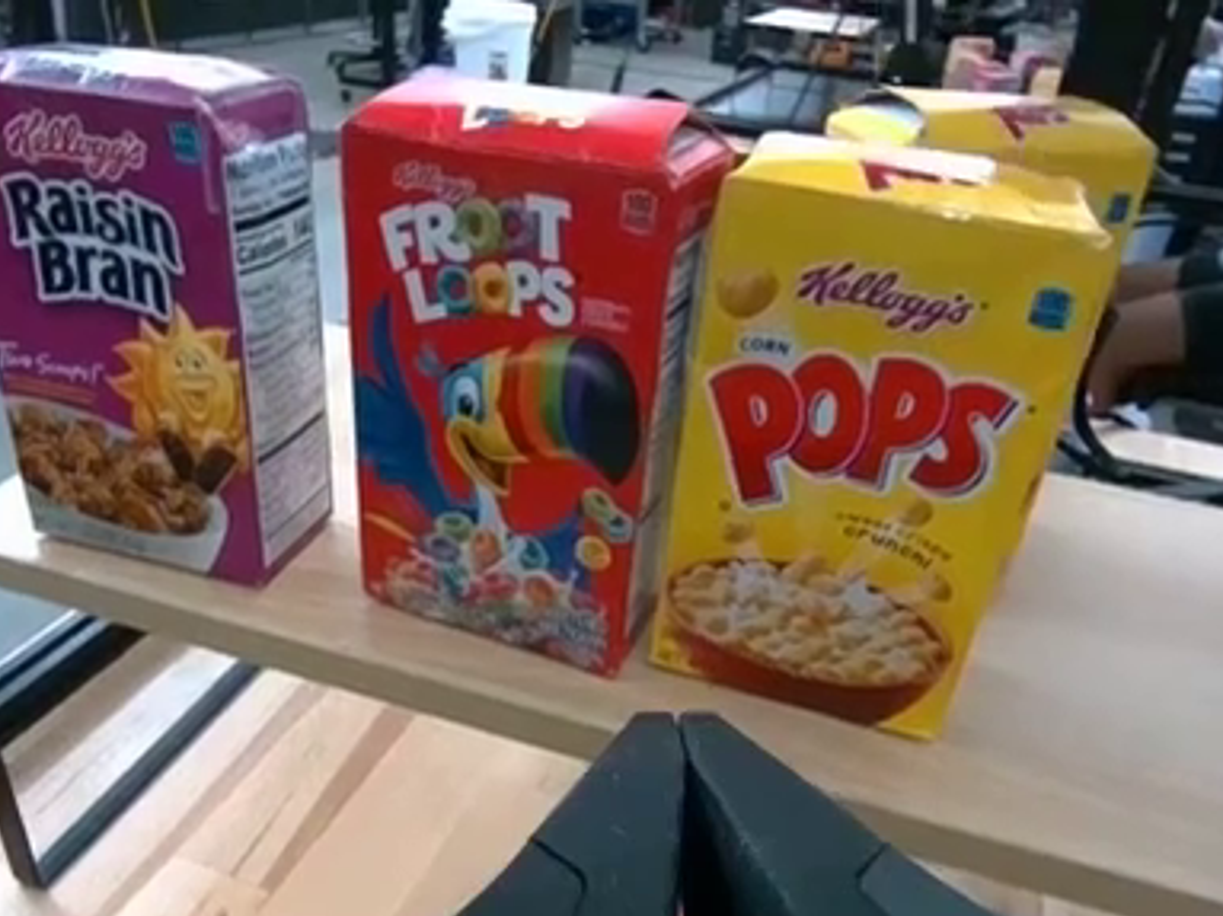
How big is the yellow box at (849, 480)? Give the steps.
Real size ≈ 12.4 cm
Edges: (791, 699), (938, 154)
Apparent size = √((938 - 791)² + (699 - 154)²) = 564 px
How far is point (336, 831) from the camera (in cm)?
40.0
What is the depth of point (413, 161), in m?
0.207
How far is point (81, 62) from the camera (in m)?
0.227
